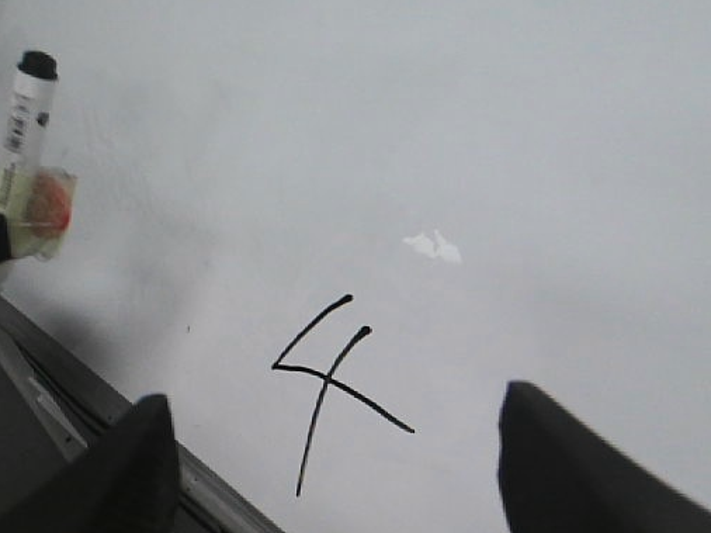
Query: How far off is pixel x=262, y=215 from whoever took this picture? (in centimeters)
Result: Roughly 37.2 cm.
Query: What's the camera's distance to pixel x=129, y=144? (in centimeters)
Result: About 45.1 cm.
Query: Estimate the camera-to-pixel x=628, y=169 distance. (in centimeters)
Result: Roughly 25.2 cm.
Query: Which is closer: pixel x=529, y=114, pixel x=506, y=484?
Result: Closer: pixel x=506, y=484
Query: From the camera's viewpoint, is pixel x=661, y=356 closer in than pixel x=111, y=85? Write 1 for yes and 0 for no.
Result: 1
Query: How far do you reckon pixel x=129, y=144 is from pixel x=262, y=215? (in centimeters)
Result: Just about 13.7 cm.
